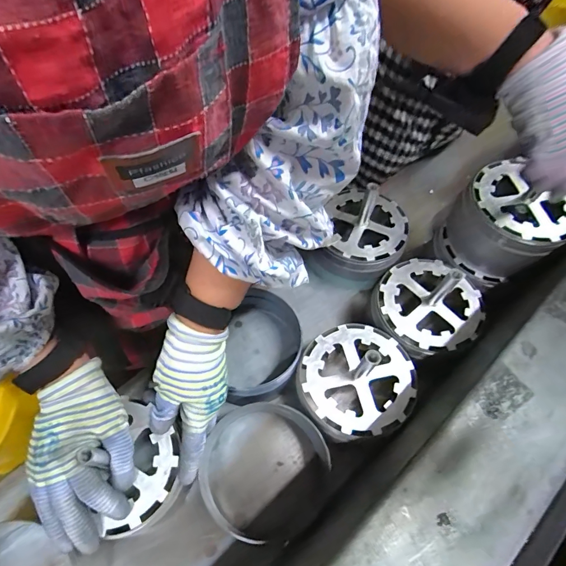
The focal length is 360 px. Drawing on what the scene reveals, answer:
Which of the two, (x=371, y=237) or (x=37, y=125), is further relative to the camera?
(x=371, y=237)

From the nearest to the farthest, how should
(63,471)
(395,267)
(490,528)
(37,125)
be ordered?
(37,125) → (490,528) → (63,471) → (395,267)

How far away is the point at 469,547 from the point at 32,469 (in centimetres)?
35.7

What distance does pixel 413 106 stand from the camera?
23.39 inches

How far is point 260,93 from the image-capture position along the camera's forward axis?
0.19 metres

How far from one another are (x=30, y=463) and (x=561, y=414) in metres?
0.45

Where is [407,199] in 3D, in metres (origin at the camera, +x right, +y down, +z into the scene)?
(0.222, -0.148, 0.677)

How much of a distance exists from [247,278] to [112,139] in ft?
0.50

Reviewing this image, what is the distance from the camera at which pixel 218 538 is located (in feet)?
1.21

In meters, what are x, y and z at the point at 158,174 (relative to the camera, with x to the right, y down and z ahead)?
(-0.060, -0.051, 0.176)

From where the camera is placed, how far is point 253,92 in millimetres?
190

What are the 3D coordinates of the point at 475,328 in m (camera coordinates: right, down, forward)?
(0.224, 0.054, 0.429)

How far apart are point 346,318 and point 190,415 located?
0.935 ft

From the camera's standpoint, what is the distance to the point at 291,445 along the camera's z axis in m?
0.42

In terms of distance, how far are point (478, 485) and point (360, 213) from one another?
0.35 m

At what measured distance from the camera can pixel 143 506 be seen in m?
0.32

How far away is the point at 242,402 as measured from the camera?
451 mm

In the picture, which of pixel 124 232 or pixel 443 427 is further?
pixel 124 232

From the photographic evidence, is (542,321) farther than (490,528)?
Yes

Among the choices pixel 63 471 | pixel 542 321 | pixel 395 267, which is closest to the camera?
pixel 63 471

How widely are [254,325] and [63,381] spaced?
0.824 feet

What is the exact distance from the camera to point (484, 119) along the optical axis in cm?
41.6

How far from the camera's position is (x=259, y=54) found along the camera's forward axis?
171 millimetres
